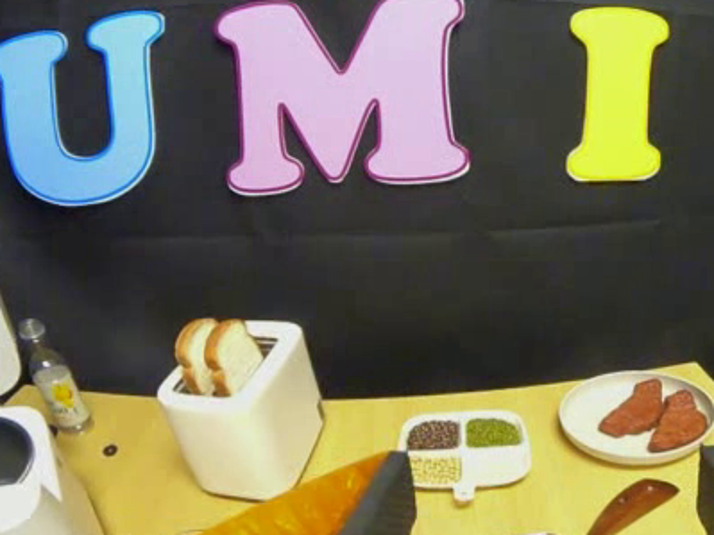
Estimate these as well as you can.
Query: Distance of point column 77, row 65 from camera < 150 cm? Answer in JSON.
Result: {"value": true}
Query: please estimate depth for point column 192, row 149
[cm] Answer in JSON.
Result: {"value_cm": 81.7}
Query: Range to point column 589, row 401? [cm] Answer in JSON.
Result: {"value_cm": 67.5}
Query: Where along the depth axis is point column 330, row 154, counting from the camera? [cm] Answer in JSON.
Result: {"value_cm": 80.7}
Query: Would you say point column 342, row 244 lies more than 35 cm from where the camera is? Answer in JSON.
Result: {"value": true}
